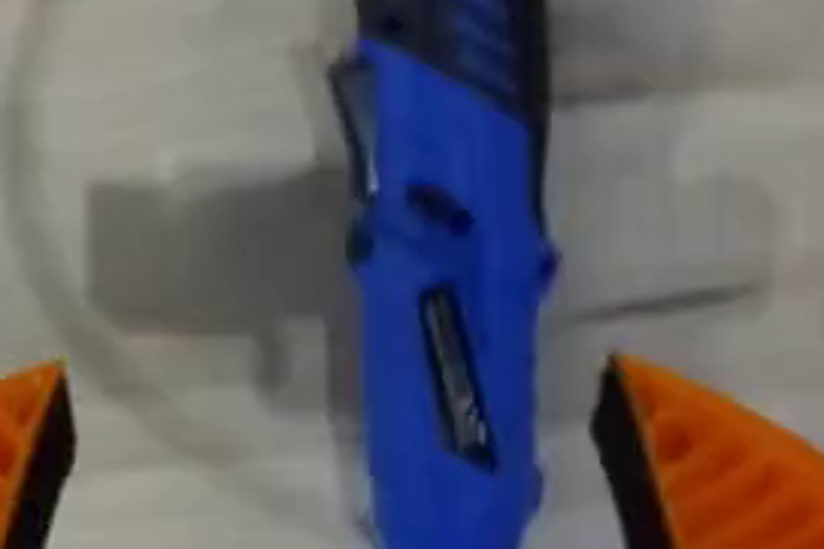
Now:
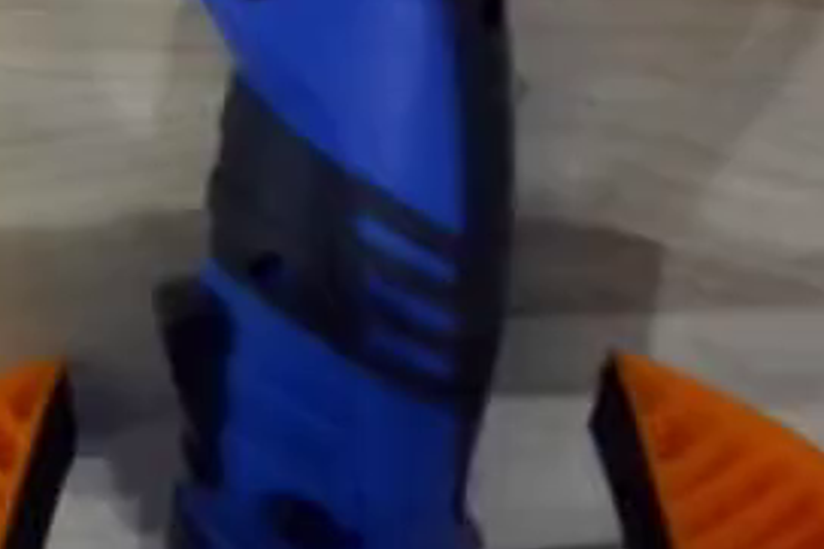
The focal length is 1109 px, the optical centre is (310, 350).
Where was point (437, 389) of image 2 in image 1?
[510, 100]
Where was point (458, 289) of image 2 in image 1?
[512, 26]
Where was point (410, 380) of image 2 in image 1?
[490, 90]
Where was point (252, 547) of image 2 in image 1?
[401, 226]
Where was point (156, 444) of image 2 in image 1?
[330, 226]
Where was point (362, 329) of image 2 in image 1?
[455, 54]
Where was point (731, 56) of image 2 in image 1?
out of view
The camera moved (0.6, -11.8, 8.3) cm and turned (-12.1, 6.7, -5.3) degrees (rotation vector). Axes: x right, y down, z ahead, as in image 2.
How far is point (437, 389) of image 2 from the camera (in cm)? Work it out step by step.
In image 1: (510, 100)
Lens distortion: small
Corrected for the turn = (510, 100) rotated by (12.1, -6.7, 5.3) degrees = (422, -141)
Parallax in y = -141 - 389 = -530 px
Pixels from centre = -141 - 350 = -491 px
Depth = (focal length * move down - pixels from centre * move ahead) / parallax = (1109 * (-11.8) - (-491) * 8.3) / (-530) = (-13086.2 - (-4075.3)) / (-530) = -9010.9 / (-530) = 17.0 cm
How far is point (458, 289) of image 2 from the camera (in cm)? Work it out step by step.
In image 1: (512, 26)
Lens distortion: small
Corrected for the turn = (512, 26) rotated by (12.1, -6.7, 5.3) degrees = (434, -225)
Parallax in y = -225 - 289 = -514 px
Pixels from centre = -225 - 350 = -575 px
Depth = (focal length * move down - pixels from centre * move ahead) / parallax = (1109 * (-11.8) - (-575) * 8.3) / (-514) = (-13086.2 - (-4772.5)) / (-514) = -8313.7 / (-514) = 16.2 cm
